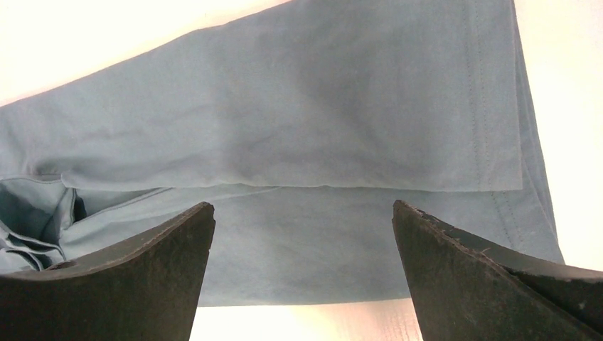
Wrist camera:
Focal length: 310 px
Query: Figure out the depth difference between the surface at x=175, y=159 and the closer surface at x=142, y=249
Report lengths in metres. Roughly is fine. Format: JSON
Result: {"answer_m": 0.19}
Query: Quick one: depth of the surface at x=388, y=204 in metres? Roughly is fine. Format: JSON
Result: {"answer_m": 0.22}
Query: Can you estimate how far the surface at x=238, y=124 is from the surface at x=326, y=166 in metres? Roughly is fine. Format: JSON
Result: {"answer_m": 0.08}
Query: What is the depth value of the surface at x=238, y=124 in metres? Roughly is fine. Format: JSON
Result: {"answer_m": 0.25}
